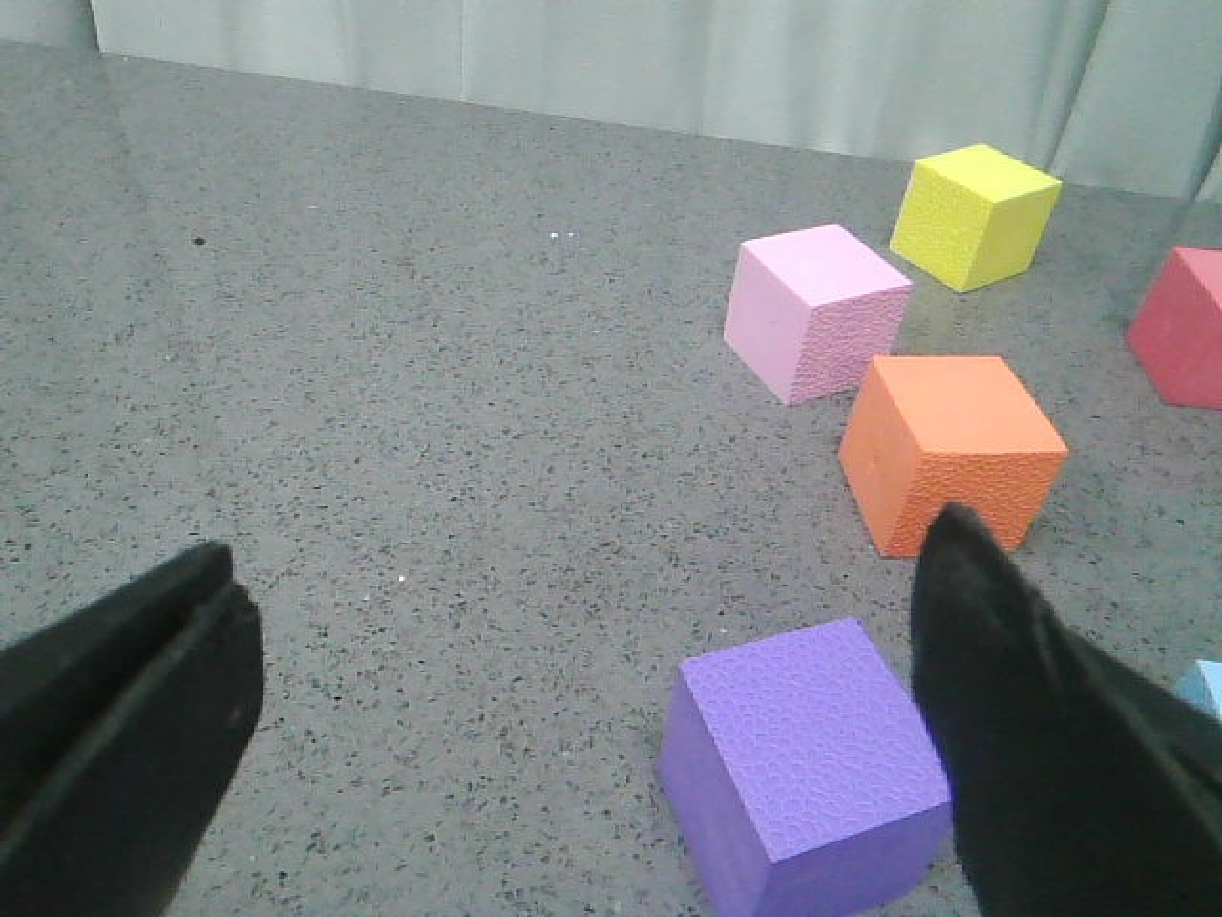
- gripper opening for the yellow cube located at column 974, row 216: 8.7 cm
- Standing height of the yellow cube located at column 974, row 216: 6.1 cm
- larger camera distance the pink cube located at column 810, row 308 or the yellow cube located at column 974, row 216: the yellow cube
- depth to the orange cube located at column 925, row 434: 35.9 cm
